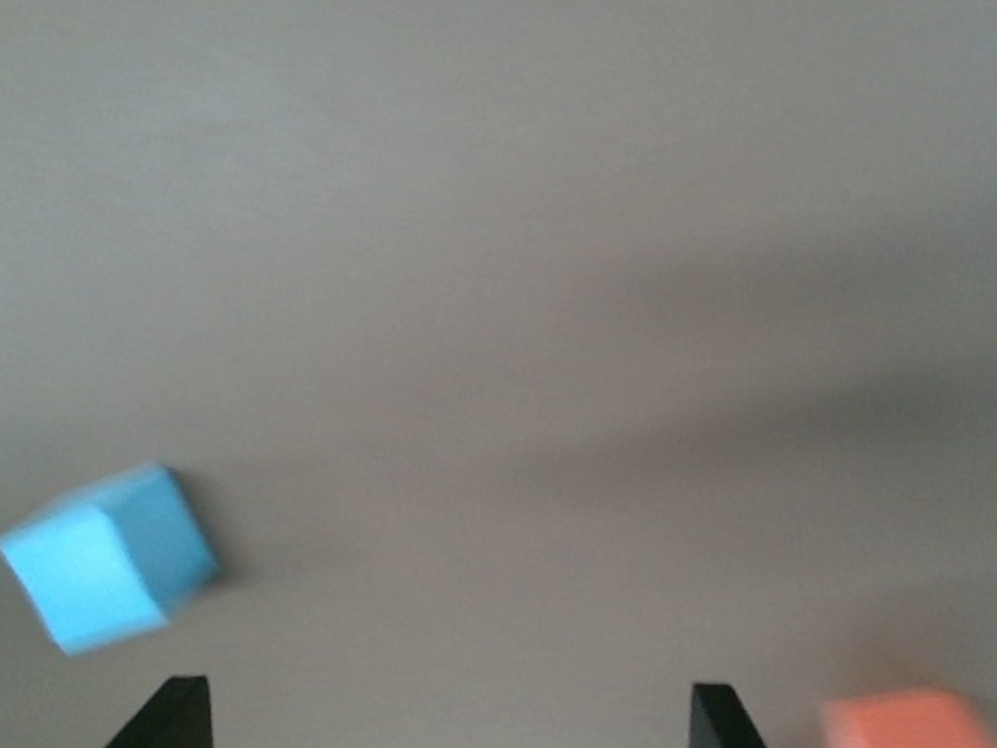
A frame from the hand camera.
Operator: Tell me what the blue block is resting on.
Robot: a plain grey surface
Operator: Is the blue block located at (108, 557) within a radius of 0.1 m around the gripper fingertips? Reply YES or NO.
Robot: NO
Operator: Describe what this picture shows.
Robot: A blue block lies at the left of a plain grey surface, with a reddish-orange block partly visible in the bottom right corner and two black gripper tips along the bottom edge.
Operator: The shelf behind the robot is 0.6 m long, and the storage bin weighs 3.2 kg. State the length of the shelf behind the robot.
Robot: 0.6 m
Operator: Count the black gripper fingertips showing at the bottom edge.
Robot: There are two black gripper fingertips.
